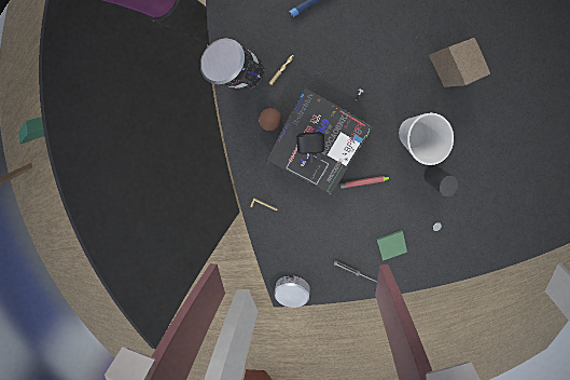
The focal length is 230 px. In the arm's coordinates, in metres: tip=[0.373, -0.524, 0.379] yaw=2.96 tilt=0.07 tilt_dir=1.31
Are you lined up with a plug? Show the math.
Plug: at (310, 145)
Where the gripper would land: (314, 150)
Gap right in the picture ≈ -0.004 m
Gap up in the picture ≈ 0.015 m
Picture right, in the arm's axes = (cos(yaw), sin(yaw)) = (cos(2.96), sin(2.96)) = (-0.984, 0.181)
Picture up, in the arm's axes = (-sin(yaw), cos(yaw)) = (-0.181, -0.984)
Move = gap right × picture right + gap up × picture up = -0.004 × (-0.984, 0.181) + 0.015 × (-0.181, -0.984) = (0.001, -0.015) m
Goal = tip + move = (0.373, -0.524) + (0.001, -0.015) = (0.374, -0.539) m
Distance to move = √(0.001² + (-0.015)²) = 0.015 m
Lined up (within 0.02 m)? 0.015 < 0.02, so yes
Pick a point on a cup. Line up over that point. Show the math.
Cup: at (427, 137)
Where the gripper would land: (314, 150)
Gap right in the picture ≈ 0.212 m
Gap up in the picture ≈ 0.025 m
Picture right, in the arm's axes = (cos(yaw), sin(yaw)) = (cos(2.96), sin(2.96)) = (-0.984, 0.181)
Picture up, in the arm's axes = (-sin(yaw), cos(yaw)) = (-0.181, -0.984)
Move = gap right × picture right + gap up × picture up = 0.212 × (-0.984, 0.181) + 0.025 × (-0.181, -0.984) = (-0.213, 0.014) m
Goal = tip + move = (0.373, -0.524) + (-0.213, 0.014) = (0.160, -0.510) m
Distance to move = √((-0.213)² + 0.014²) = 0.213 m
Already lined up (within 0.02 m)? 0.213 ≥ 0.02, so no
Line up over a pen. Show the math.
Pen: at (363, 181)
Where the gripper would land: (314, 150)
Gap right in the picture ≈ 0.090 m
Gap up in the picture ≈ -0.066 m
Picture right, in the arm's axes = (cos(yaw), sin(yaw)) = (cos(2.96), sin(2.96)) = (-0.984, 0.181)
Picture up, in the arm's axes = (-sin(yaw), cos(yaw)) = (-0.181, -0.984)
Move = gap right × picture right + gap up × picture up = 0.090 × (-0.984, 0.181) + (-0.066) × (-0.181, -0.984) = (-0.077, 0.081) m
Goal = tip + move = (0.373, -0.524) + (-0.077, 0.081) = (0.296, -0.443) m
Distance to move = √((-0.077)² + 0.081²) = 0.112 m
Already lined up (within 0.02 m)? 0.112 ≥ 0.02, so no
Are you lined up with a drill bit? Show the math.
Drill bit: at (279, 71)
Where the gripper would land: (314, 150)
Gap right in the picture ≈ -0.060 m
Gap up in the picture ≈ 0.137 m
Picture right, in the arm's axes = (cos(yaw), sin(yaw)) = (cos(2.96), sin(2.96)) = (-0.984, 0.181)
Picture up, in the arm's axes = (-sin(yaw), cos(yaw)) = (-0.181, -0.984)
Move = gap right × picture right + gap up × picture up = -0.060 × (-0.984, 0.181) + 0.137 × (-0.181, -0.984) = (0.034, -0.146) m
Goal = tip + move = (0.373, -0.524) + (0.034, -0.146) = (0.407, -0.670) m
Distance to move = √(0.034² + (-0.146)²) = 0.150 m
Lined up (within 0.02 m)? 0.150 ≥ 0.02, so no
